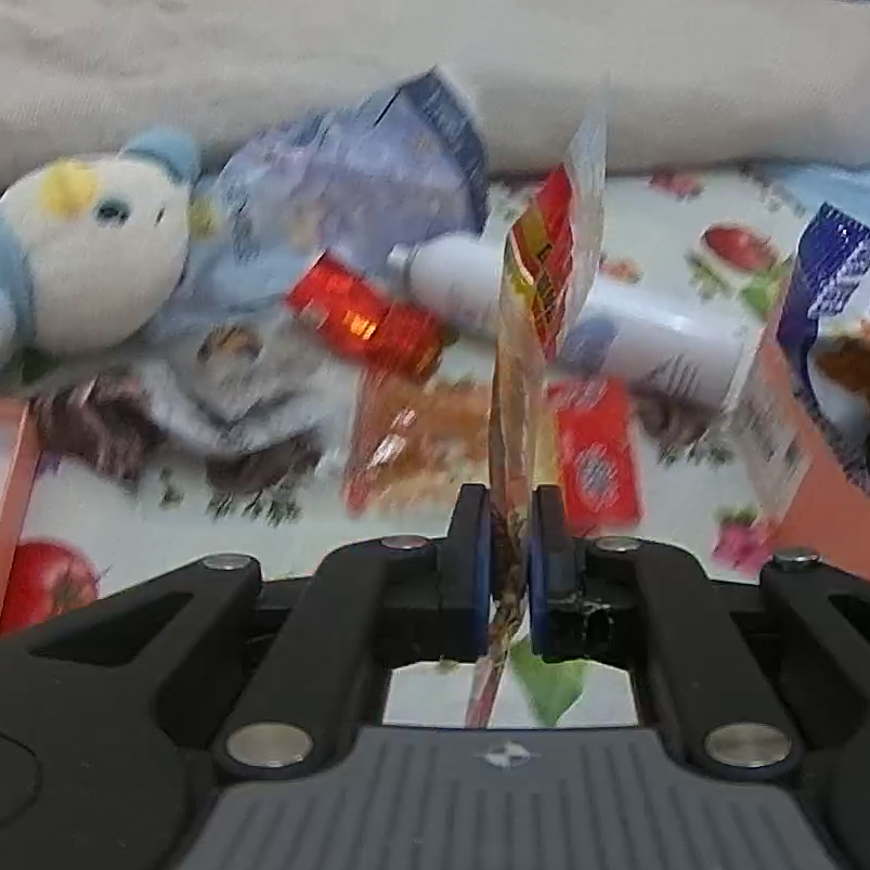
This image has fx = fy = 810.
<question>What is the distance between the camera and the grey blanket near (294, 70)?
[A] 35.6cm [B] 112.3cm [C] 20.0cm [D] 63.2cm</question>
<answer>[D]</answer>
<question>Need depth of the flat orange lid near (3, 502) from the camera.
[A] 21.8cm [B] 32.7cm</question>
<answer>[B]</answer>
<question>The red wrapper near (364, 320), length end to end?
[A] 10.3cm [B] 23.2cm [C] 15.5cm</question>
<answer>[A]</answer>
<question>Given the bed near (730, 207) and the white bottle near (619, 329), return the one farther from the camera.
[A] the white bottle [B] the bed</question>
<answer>[B]</answer>
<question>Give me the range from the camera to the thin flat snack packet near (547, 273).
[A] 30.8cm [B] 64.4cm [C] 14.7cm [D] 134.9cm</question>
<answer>[C]</answer>
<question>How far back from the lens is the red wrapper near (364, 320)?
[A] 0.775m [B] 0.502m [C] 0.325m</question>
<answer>[B]</answer>
